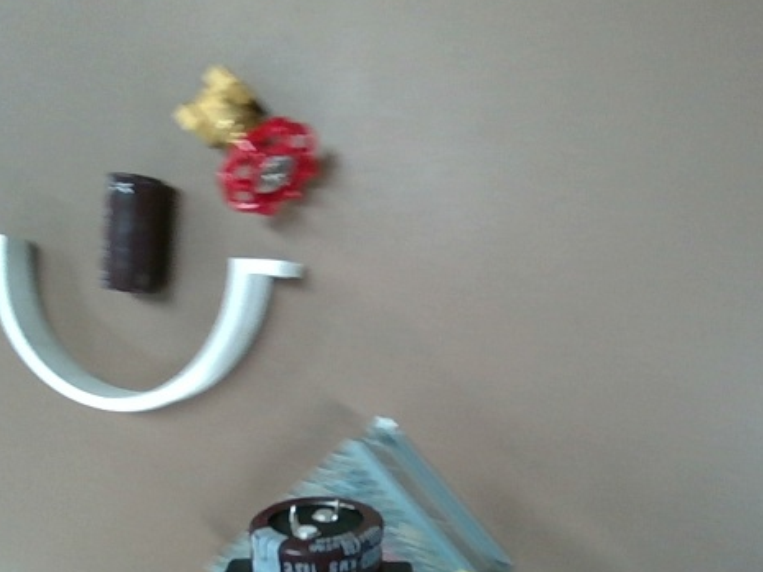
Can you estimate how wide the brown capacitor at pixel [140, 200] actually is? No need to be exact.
0.03 m
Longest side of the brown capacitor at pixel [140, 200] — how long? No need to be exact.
0.06 m
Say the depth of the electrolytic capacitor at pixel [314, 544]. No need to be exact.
0.13 m
